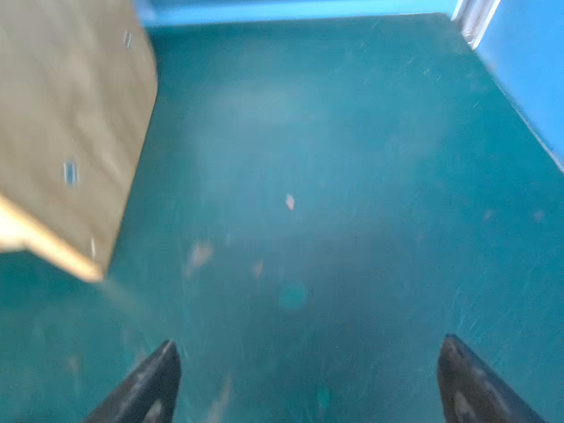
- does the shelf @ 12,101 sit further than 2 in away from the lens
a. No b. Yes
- b
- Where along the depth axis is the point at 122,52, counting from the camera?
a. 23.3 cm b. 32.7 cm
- a
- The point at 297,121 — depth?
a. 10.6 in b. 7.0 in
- a
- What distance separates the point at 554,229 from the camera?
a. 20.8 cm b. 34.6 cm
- a
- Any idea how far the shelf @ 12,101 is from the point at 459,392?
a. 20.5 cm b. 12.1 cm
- a
